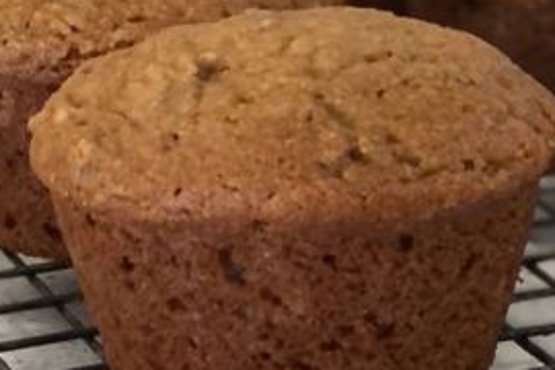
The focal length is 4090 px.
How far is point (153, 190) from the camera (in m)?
0.551
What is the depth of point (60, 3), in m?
0.607
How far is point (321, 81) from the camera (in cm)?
56.1
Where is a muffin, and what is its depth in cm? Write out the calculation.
Pixel: (299, 218)
Endpoints: (60, 227), (533, 202)
Size in pixels = √((533 − 60)² + (227 − 202)²) = 474 px
Physical size ≈ 6.5 cm
Distance from the camera = focal length × physical size / size in pixels = 4090 × 6.5 / 474 = 56.1 cm
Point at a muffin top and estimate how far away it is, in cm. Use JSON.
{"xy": [294, 120], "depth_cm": 55.4}
